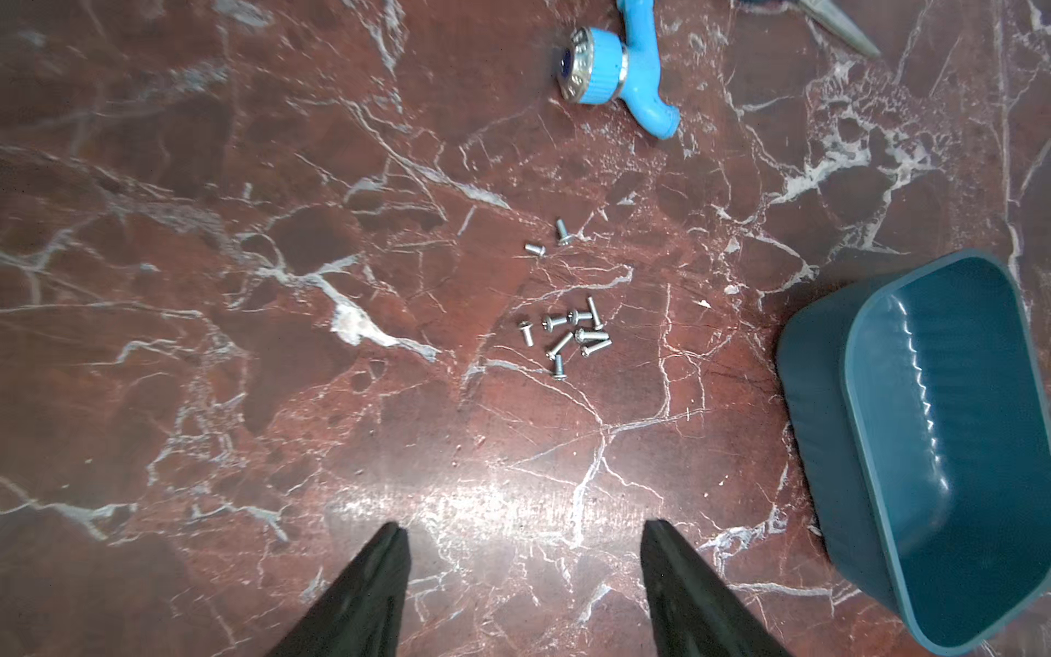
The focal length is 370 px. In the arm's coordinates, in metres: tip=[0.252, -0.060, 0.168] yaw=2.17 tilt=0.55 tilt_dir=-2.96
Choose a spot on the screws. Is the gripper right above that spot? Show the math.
Screws: pixel (569, 335)
Going straight down, the gripper lands at: (470, 416)
Offset right in the image ≈ 0.068 m
Offset up in the image ≈ 0.049 m
Image right, in the arm's axes = (cos(yaw), sin(yaw)) = (cos(2.17), sin(2.17)) = (-0.564, 0.826)
Image up, in the arm's axes = (-sin(yaw), cos(yaw)) = (-0.826, -0.564)
Move = offset right × image right + offset up × image up = 0.068 × (-0.564, 0.826) + 0.049 × (-0.826, -0.564) = (-0.079, 0.029) m
New position = tip + move = (0.252, -0.060) + (-0.079, 0.029) = (0.173, -0.031) m
Length of the move = √((-0.079)² + 0.029²) = 0.084 m
Lined up (within 0.02 m)? 0.084 ≥ 0.02, so no
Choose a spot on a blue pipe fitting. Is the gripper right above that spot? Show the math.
Blue pipe fitting: pixel (614, 74)
Going straight down, the gripper lands at: (470, 416)
Offset right in the image ≈ 0.087 m
Offset up in the image ≈ 0.201 m
Image right, in the arm's axes = (cos(yaw), sin(yaw)) = (cos(2.17), sin(2.17)) = (-0.564, 0.826)
Image up, in the arm's axes = (-sin(yaw), cos(yaw)) = (-0.826, -0.564)
Move = offset right × image right + offset up × image up = 0.087 × (-0.564, 0.826) + 0.201 × (-0.826, -0.564) = (-0.215, -0.042) m
New position = tip + move = (0.252, -0.060) + (-0.215, -0.042) = (0.037, -0.102) m
Length of the move = √((-0.215)² + (-0.042)²) = 0.219 m
Lined up (within 0.02 m)? 0.219 ≥ 0.02, so no
